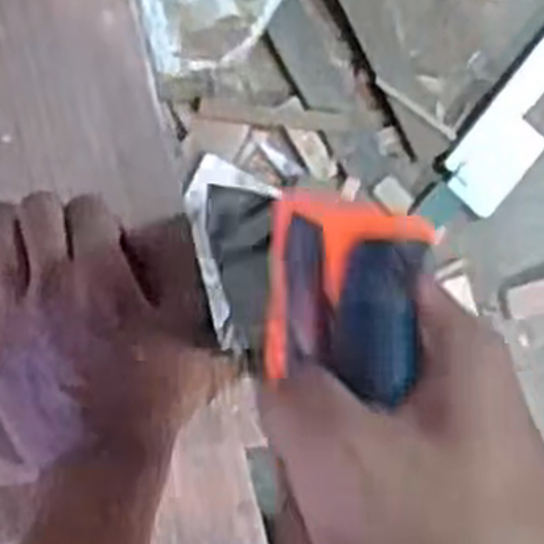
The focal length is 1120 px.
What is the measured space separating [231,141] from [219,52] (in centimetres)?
70.9

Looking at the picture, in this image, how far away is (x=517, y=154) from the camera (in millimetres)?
1268

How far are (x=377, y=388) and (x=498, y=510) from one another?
0.047m

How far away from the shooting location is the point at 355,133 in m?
1.259

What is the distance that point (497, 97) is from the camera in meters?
1.262

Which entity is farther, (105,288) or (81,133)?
(81,133)

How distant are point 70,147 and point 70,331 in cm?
9.7

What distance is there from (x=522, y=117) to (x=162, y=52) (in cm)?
81.7

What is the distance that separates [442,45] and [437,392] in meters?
1.055

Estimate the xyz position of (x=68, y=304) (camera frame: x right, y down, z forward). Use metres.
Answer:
(-0.083, 0.014, 0.473)

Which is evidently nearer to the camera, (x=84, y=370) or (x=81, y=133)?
(x=84, y=370)

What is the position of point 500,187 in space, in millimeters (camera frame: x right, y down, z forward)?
(262, -98, 1265)

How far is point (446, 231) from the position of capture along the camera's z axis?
1258 millimetres

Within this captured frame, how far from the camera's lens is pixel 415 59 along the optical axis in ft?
4.186

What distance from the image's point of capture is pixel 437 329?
28.6cm

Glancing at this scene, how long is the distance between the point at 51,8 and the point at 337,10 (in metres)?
0.771

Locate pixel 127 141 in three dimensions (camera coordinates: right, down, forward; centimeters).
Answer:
(-6.6, -6.0, 52.9)

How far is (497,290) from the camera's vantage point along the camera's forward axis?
4.179 feet

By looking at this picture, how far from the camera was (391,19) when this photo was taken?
127.6 cm

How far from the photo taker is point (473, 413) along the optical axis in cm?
26.7
